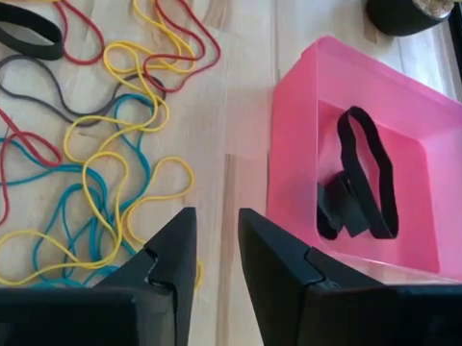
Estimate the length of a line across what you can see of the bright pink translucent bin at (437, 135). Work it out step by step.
Actual size ≈ 18.2 cm
Edges: (373, 260), (411, 80)
Apparent size = √((411 − 373)² + (260 − 80)²) = 184 px
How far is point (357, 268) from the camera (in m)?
0.30
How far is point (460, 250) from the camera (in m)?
0.34
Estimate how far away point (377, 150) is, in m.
0.34
